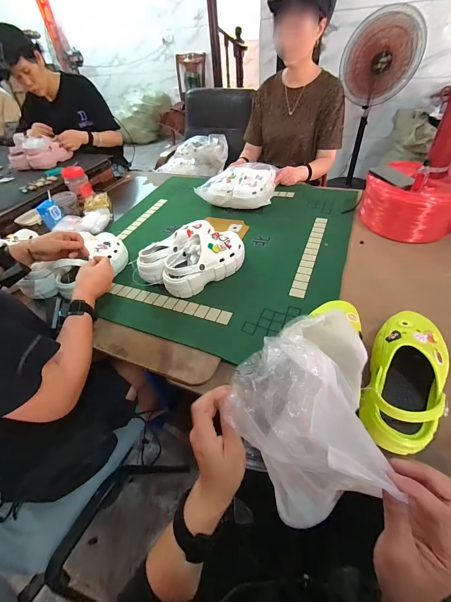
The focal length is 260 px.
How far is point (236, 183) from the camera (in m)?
0.985
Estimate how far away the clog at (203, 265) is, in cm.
73.2
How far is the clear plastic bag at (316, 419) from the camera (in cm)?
32.3
